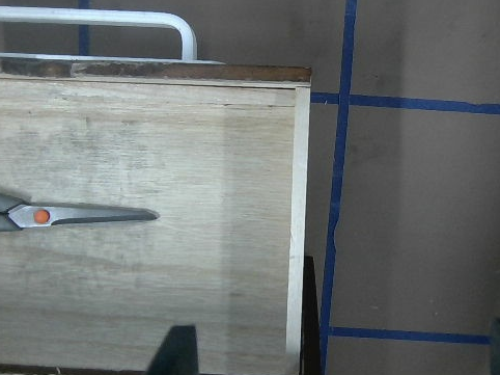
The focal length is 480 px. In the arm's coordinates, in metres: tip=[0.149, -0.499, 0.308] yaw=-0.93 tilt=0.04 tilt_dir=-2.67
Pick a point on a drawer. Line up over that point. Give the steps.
Drawer: at (298, 218)
Where the gripper would land: (320, 174)
Offset right in the picture: about -0.018 m
Offset up in the picture: about -0.001 m
Picture right, in the arm's axes = (cos(yaw), sin(yaw)) = (cos(-0.93), sin(-0.93)) = (0.598, -0.802)
Picture up, in the arm's axes = (-sin(yaw), cos(yaw)) = (0.802, 0.598)
Move = offset right * picture right + offset up * picture up = -0.018 * (0.598, -0.802) + (-0.001) * (0.802, 0.598) = (-0.012, 0.014) m
Target = tip + move = (0.149, -0.499) + (-0.012, 0.014) = (0.137, -0.485) m
Distance to move = sqrt((-0.012)^2 + 0.014^2) = 0.018 m
Lined up already (within 0.02 m)? 0.018 < 0.02, so yes
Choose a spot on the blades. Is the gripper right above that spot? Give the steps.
Blades: at (65, 213)
Where the gripper would land: (320, 174)
Offset right in the picture: about -0.189 m
Offset up in the picture: about -0.005 m
Picture right, in the arm's axes = (cos(yaw), sin(yaw)) = (cos(-0.93), sin(-0.93)) = (0.598, -0.802)
Picture up, in the arm's axes = (-sin(yaw), cos(yaw)) = (0.802, 0.598)
Move = offset right * picture right + offset up * picture up = -0.189 * (0.598, -0.802) + (-0.005) * (0.802, 0.598) = (-0.117, 0.149) m
Target = tip + move = (0.149, -0.499) + (-0.117, 0.149) = (0.032, -0.350) m
Distance to move = sqrt((-0.117)^2 + 0.149^2) = 0.189 m
Lined up (within 0.02 m)? 0.189 >= 0.02, so no
